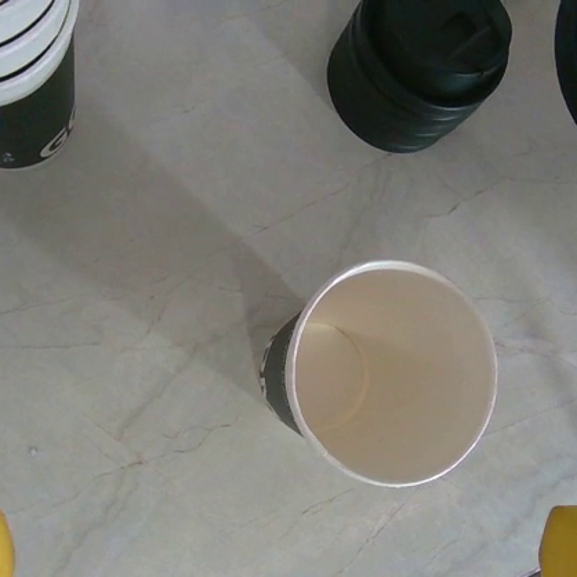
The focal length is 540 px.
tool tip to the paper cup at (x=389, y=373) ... 20.8 cm
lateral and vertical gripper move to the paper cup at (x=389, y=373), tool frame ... right by 6.3 cm; down by 7.5 cm
